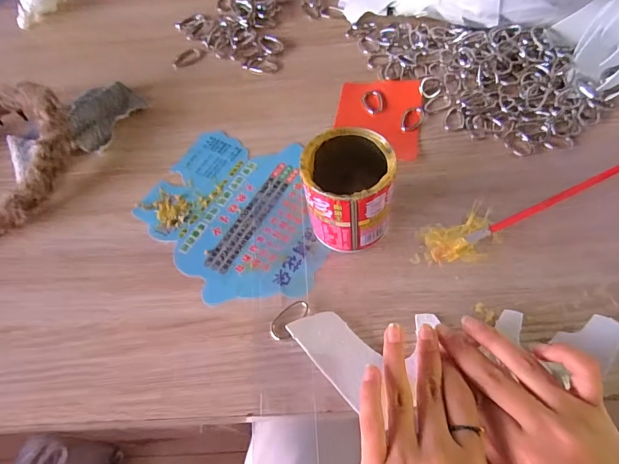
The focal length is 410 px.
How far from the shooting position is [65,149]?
37.5 centimetres

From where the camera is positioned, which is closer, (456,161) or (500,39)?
(456,161)

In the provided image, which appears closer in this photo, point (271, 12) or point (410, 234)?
point (410, 234)

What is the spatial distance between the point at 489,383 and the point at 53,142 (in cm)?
38.5

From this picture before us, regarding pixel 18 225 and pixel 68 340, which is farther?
pixel 18 225

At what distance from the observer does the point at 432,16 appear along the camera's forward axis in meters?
0.442

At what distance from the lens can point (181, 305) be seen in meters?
0.308

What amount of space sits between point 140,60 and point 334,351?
0.391m

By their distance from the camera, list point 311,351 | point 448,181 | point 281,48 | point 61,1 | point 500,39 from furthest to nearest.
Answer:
point 61,1
point 281,48
point 500,39
point 448,181
point 311,351

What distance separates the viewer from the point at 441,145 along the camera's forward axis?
14.56 inches

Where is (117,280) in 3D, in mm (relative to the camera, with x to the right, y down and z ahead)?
(-147, 39, 324)

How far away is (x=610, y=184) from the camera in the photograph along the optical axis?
298 mm

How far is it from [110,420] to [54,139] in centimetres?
23.8

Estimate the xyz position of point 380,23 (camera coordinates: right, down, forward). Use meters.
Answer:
(0.080, -0.226, 0.460)

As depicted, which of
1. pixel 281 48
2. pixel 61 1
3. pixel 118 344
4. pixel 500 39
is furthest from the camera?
pixel 61 1

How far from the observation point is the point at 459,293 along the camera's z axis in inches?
11.49

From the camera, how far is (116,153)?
401mm

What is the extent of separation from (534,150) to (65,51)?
1.690 feet

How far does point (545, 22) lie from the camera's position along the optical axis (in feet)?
1.305

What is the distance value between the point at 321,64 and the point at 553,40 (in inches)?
9.07

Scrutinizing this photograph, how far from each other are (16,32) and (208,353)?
50.9 cm

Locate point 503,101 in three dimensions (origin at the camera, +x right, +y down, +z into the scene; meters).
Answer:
(0.183, -0.121, 0.378)

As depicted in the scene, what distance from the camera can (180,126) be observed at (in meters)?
0.413
